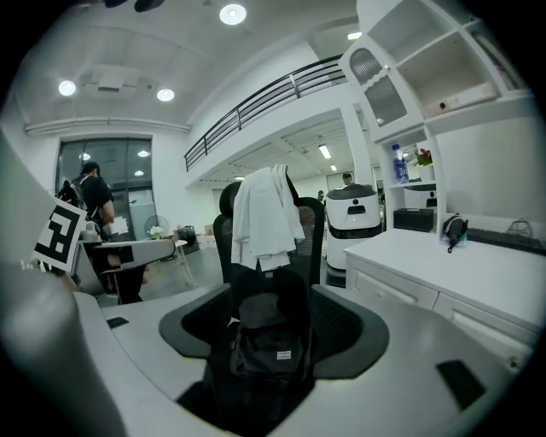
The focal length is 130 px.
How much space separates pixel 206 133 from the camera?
11.215 ft

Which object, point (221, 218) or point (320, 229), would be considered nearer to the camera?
point (320, 229)

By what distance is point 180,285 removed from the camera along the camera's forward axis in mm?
1864

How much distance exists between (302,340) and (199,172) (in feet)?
15.460

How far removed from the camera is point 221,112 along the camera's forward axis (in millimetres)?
3065

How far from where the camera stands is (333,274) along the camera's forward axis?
1.250 meters

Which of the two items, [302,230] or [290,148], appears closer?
[302,230]

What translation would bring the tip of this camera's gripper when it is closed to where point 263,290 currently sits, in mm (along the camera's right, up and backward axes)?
(-20, -231, -390)

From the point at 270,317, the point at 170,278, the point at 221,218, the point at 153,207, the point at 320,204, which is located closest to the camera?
the point at 270,317

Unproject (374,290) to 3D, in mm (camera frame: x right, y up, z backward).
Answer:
(388, -255, -367)

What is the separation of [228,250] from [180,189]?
4.939 meters

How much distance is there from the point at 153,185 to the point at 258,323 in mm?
5078

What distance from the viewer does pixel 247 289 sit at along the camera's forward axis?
0.524 m

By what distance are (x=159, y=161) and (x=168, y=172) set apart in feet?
1.738

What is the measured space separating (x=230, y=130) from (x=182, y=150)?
104.94 inches

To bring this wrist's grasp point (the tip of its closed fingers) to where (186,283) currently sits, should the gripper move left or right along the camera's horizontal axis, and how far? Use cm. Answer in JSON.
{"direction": "left", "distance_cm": 145.8}

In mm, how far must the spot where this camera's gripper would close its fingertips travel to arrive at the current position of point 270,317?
383

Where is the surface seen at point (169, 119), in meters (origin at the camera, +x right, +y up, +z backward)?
(-3.740, 3.815, -3.293)

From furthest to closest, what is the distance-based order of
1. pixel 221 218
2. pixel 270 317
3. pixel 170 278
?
pixel 170 278 → pixel 221 218 → pixel 270 317

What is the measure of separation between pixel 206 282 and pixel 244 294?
5.999 ft

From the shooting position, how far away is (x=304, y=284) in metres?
0.468

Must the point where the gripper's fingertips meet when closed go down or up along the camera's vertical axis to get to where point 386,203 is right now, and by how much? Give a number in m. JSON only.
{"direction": "up", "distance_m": 0.161}

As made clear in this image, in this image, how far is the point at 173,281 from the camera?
6.650 ft

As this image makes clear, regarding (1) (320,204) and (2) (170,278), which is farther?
(2) (170,278)

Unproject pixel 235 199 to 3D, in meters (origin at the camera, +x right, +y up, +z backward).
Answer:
(-0.151, 0.099, -0.546)

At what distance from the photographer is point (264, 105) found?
2.422 meters

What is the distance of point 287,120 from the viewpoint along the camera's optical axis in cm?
212.4
